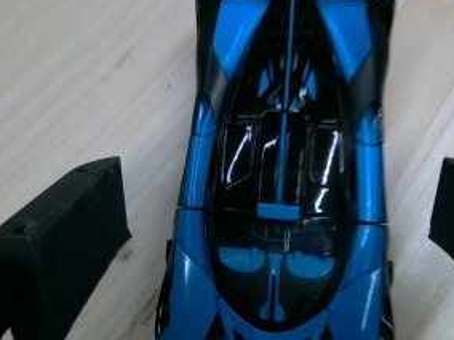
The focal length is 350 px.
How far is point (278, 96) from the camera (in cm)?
10.7
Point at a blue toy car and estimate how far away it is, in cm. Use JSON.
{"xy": [277, 272], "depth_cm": 9.6}
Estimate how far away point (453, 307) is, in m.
0.114
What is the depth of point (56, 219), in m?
0.063
